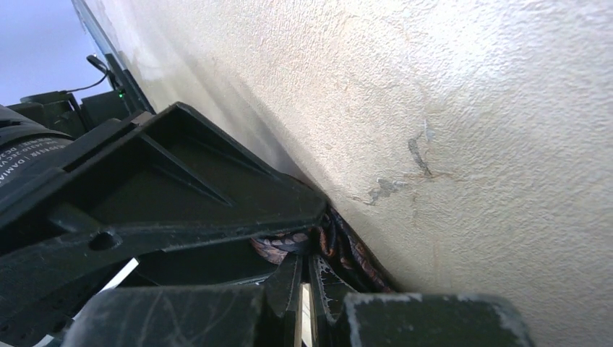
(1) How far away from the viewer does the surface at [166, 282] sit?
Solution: 15.3 centimeters
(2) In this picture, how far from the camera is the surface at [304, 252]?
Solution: 13.3 centimeters
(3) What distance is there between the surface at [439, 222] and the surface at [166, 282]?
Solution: 13.1 centimeters
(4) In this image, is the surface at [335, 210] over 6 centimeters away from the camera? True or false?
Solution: true
